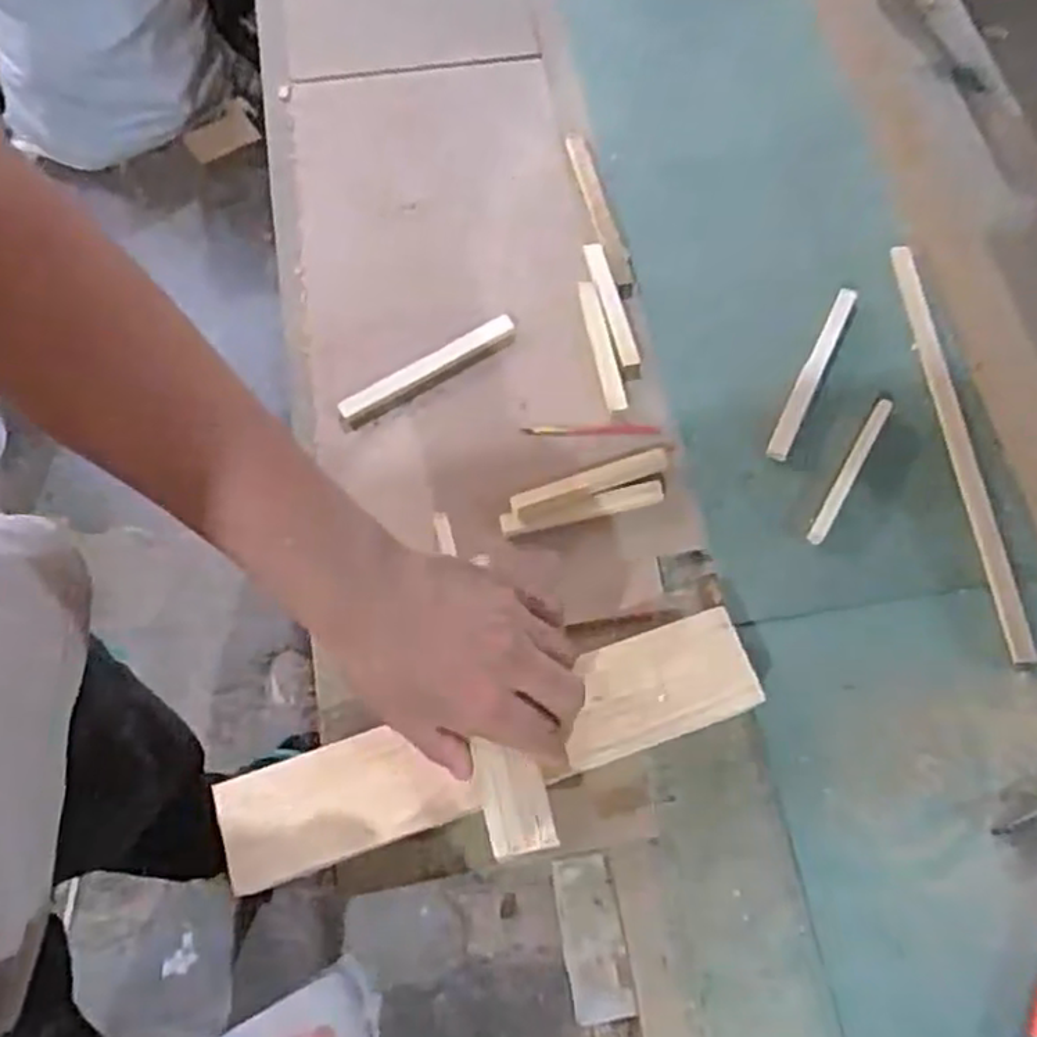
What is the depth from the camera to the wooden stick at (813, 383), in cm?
61.3
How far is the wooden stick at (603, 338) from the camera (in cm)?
62.5
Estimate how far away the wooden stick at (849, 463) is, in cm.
58.6
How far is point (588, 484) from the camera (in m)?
0.583
